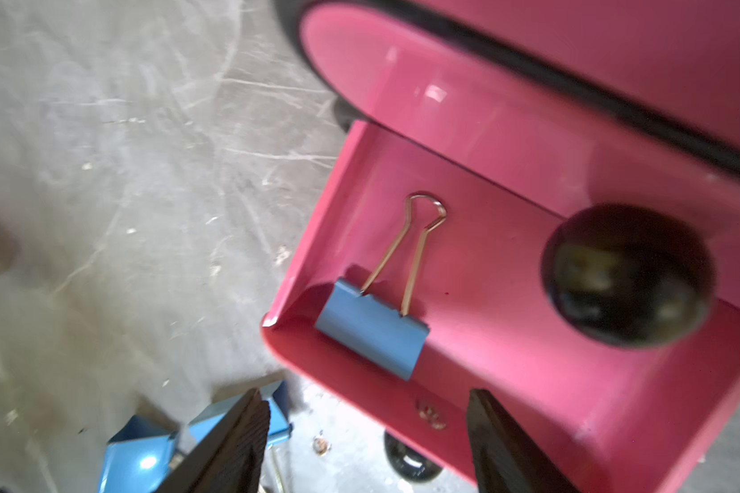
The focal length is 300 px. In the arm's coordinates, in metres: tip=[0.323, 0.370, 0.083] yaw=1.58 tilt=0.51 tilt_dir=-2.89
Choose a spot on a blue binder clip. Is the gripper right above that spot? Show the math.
Blue binder clip: at (357, 320)
Spot straight below the gripper: (377, 347)
Error right in the image ≈ -0.010 m
Error up in the image ≈ 0.012 m
Image right, in the arm's axes = (cos(yaw), sin(yaw)) = (cos(1.58), sin(1.58)) = (-0.009, 1.000)
Image up, in the arm's axes = (-sin(yaw), cos(yaw)) = (-1.000, -0.009)
Move = error right * image right + error up * image up = -0.010 * (-0.009, 1.000) + 0.012 * (-1.000, -0.009) = (-0.012, -0.010) m
New position = tip + move = (0.323, 0.370) + (-0.012, -0.010) = (0.311, 0.360) m
Distance to move = sqrt((-0.012)^2 + (-0.010)^2) = 0.016 m
Lined up (within 0.02 m)? 0.016 < 0.02, so yes
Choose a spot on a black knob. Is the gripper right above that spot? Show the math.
Black knob: at (628, 277)
Spot straight below the gripper: (377, 347)
Error right in the image ≈ 0.056 m
Error up in the image ≈ 0.041 m
Image right, in the arm's axes = (cos(yaw), sin(yaw)) = (cos(1.58), sin(1.58)) = (-0.009, 1.000)
Image up, in the arm's axes = (-sin(yaw), cos(yaw)) = (-1.000, -0.009)
Move = error right * image right + error up * image up = 0.056 * (-0.009, 1.000) + 0.041 * (-1.000, -0.009) = (-0.042, 0.056) m
New position = tip + move = (0.323, 0.370) + (-0.042, 0.056) = (0.281, 0.426) m
Distance to move = sqrt((-0.042)^2 + 0.056^2) = 0.070 m
Lined up (within 0.02 m)? 0.070 >= 0.02, so no
